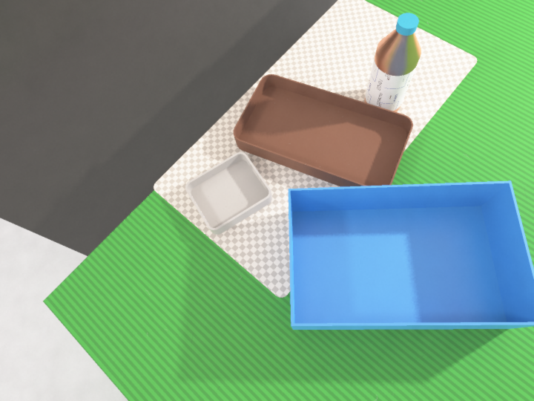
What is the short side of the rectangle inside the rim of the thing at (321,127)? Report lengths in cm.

15 centimetres

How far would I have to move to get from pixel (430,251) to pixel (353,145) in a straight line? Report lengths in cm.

23 centimetres

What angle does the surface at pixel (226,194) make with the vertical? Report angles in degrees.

90 deg

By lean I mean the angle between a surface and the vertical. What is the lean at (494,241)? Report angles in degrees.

0 deg

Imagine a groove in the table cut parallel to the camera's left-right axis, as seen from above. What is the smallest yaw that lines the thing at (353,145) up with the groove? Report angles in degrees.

25 deg

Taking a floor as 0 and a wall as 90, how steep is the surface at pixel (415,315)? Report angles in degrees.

0 deg

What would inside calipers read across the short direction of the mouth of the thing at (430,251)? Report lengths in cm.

19 centimetres

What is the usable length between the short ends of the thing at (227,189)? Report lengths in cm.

12 centimetres

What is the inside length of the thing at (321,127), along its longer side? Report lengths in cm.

29 centimetres

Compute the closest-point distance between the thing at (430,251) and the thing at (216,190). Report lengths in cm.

4 centimetres

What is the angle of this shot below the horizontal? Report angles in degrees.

68 deg

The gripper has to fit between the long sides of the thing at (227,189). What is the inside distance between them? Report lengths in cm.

10 centimetres

